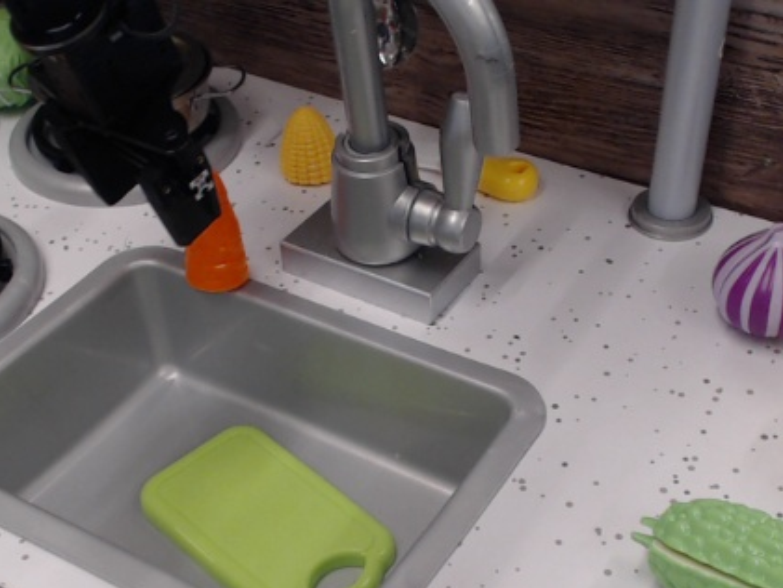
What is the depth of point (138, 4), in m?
0.456
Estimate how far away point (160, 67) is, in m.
0.480
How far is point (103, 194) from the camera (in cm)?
54.2
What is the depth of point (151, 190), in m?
0.486
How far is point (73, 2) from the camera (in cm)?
43.2
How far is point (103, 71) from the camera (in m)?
0.458
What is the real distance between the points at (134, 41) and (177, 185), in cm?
5.9
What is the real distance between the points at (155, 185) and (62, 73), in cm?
5.6
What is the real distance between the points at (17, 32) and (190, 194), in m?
0.092
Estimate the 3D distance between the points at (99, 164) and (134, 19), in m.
0.092
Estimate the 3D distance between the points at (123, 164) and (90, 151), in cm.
2.2
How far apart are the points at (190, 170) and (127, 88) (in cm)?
4.2
